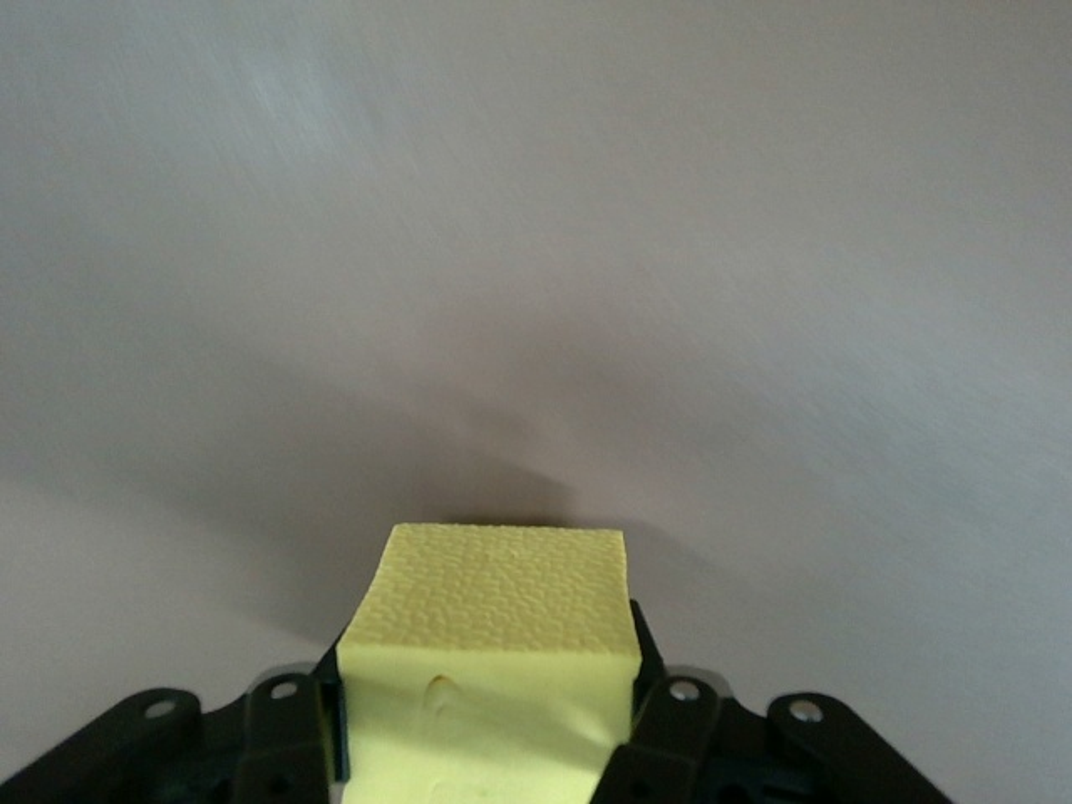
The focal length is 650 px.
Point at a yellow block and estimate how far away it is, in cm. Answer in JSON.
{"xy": [489, 652], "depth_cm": 11.7}
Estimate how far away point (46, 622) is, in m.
0.204
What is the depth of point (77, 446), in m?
0.190
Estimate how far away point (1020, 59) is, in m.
0.169
